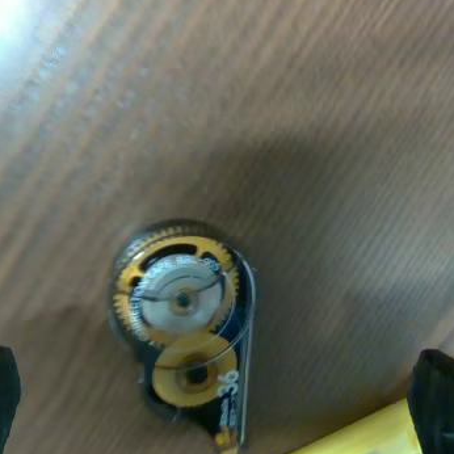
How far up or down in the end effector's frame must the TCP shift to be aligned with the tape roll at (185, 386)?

Down 4.4 centimeters.

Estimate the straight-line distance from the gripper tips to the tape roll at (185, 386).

5.7 centimeters.

